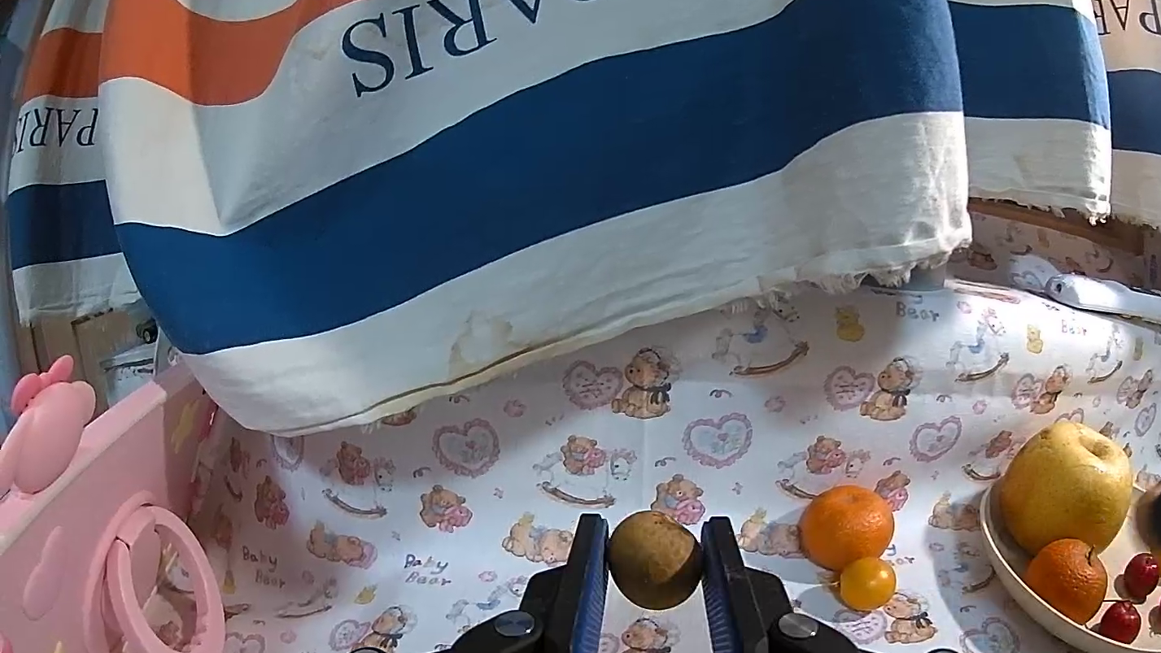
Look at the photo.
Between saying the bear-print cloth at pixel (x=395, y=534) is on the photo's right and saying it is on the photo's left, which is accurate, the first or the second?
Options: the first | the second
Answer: the second
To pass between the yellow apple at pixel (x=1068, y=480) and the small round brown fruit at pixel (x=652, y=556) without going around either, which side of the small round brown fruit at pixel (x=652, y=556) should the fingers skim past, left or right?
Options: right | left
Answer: right
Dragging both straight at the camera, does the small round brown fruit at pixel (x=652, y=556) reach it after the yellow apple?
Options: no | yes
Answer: no
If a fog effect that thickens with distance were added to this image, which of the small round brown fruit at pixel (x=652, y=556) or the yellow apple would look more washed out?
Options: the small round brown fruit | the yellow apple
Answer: the yellow apple
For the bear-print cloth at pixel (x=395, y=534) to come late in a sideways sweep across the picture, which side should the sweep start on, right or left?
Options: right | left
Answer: right
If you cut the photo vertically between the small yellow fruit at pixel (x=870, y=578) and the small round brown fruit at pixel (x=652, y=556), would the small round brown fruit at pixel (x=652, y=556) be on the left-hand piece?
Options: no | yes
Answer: yes
